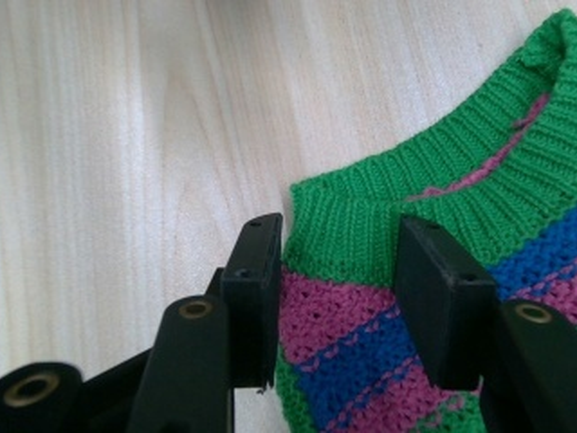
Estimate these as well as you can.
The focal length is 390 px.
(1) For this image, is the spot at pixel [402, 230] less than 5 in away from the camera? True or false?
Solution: true
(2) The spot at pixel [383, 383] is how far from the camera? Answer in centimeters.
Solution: That's 8.4 cm.
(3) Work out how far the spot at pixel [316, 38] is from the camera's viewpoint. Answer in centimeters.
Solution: Roughly 13.3 cm.
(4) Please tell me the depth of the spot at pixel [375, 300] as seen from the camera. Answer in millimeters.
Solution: About 91 mm.
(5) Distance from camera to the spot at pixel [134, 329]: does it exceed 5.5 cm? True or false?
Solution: true
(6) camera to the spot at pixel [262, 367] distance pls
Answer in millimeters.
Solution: Roughly 71 mm.
